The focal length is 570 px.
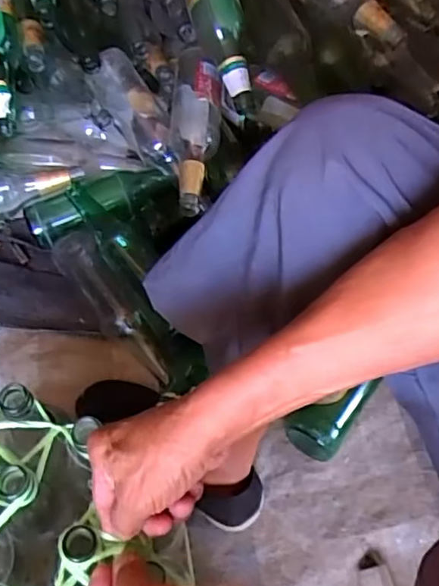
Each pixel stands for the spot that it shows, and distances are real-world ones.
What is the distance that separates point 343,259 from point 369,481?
0.44m

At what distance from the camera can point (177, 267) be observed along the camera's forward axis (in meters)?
0.51

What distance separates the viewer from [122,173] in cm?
82.8

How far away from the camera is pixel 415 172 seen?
35.6 cm

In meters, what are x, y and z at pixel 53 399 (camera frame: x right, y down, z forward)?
(-0.216, 0.138, 0.730)

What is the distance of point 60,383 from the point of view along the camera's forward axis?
73.9 cm

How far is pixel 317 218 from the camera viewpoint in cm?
36.9

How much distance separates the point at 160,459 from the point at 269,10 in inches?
23.58

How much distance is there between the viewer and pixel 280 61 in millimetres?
712

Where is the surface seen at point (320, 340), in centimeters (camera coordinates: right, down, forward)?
(6.0, 2.8, 33.6)

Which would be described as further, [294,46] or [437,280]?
[294,46]

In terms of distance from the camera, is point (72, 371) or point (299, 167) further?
point (72, 371)

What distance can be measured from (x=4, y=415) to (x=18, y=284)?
364 mm

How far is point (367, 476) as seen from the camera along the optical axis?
72.2 cm

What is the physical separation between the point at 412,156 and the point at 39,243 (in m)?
0.60

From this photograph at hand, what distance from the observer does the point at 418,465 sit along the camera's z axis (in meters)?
0.73

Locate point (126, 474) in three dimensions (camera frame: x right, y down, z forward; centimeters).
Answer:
(-6.1, 11.8, 36.9)

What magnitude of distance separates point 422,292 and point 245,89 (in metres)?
0.50

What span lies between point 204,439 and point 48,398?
429mm

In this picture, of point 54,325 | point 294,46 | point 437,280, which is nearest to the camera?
point 437,280

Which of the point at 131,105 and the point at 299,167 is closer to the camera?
the point at 299,167

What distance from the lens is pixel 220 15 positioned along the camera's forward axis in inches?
29.90

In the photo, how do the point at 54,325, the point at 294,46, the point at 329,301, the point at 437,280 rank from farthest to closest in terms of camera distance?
1. the point at 54,325
2. the point at 294,46
3. the point at 329,301
4. the point at 437,280
